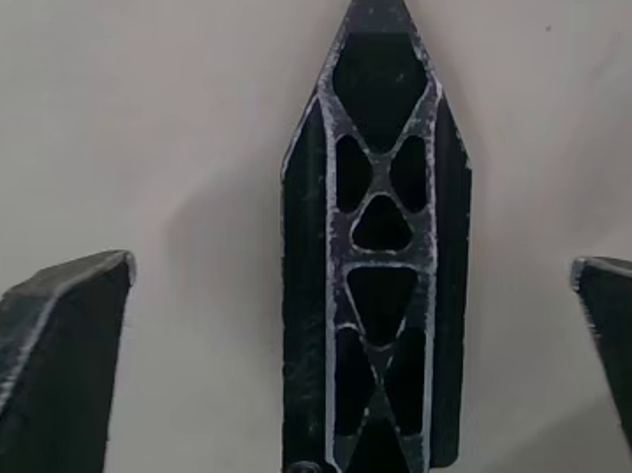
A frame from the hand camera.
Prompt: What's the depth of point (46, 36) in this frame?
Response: about 10.6 centimeters

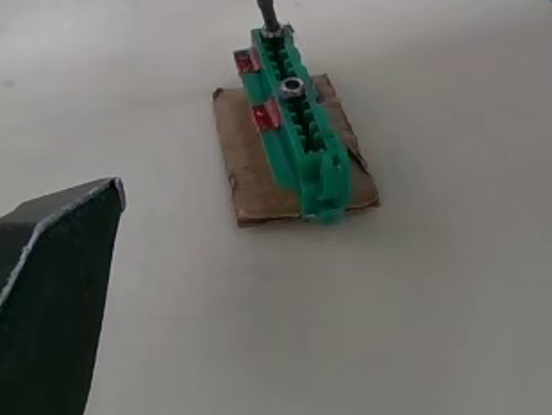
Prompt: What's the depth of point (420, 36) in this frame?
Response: about 17.5 centimeters

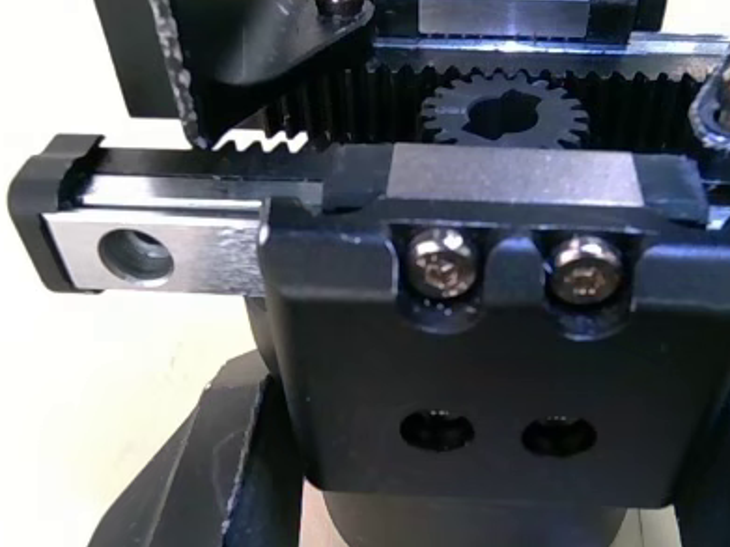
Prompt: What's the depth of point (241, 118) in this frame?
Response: about 7.0 centimeters

